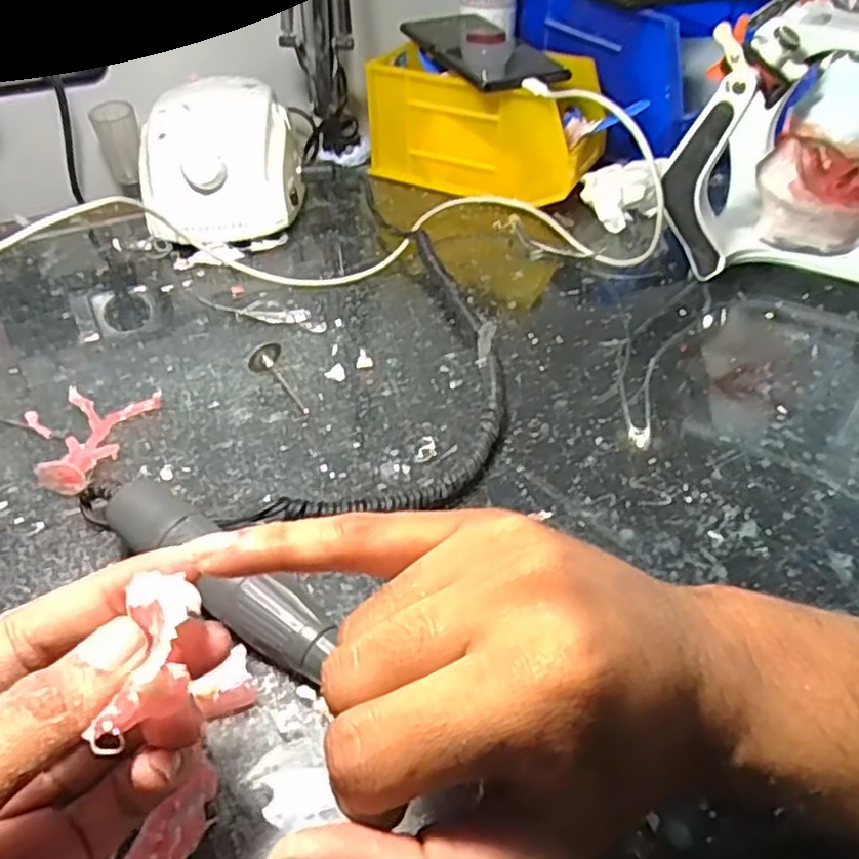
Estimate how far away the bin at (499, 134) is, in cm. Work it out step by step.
Opposite edges: (367, 115), (605, 134)
Real size ~ 19.0 cm
Apparent size = sqrt((605 - 367)**2 + (134 - 115)**2) = 239 px
Focal length ~ 730 px
Distance from the camera = focal length * real size / apparent size = 730 * 19.0 / 239 = 58.0 cm
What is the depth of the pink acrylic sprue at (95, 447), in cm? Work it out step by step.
Opposite edges: (157, 391), (58, 493)
Real size ~ 7.1 cm
Apparent size = sqrt((157 - 58)**2 + (493 - 391)**2) = 142 px
Distance from the camera = focal length * real size / apparent size = 730 * 7.1 / 142 = 36.5 cm
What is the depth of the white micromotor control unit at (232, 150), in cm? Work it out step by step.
Opposite edges: (222, 75), (222, 246)
Real size ~ 12.3 cm
Apparent size = 246 - 75 = 171 px
Distance from the camera = focal length * real size / apparent size = 730 * 12.3 / 171 = 52.5 cm
